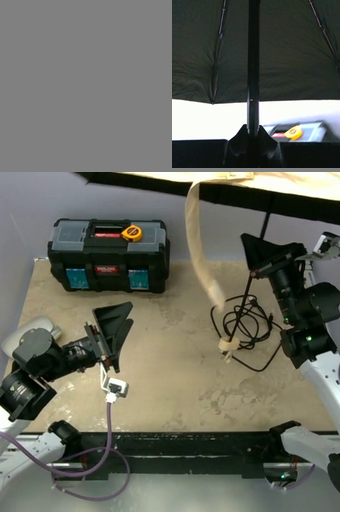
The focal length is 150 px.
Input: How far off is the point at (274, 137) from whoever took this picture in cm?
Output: 68.0
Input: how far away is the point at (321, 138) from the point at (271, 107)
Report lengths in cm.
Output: 30.5
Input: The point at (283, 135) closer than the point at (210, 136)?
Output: Yes
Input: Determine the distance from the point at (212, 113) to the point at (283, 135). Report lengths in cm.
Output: 42.7
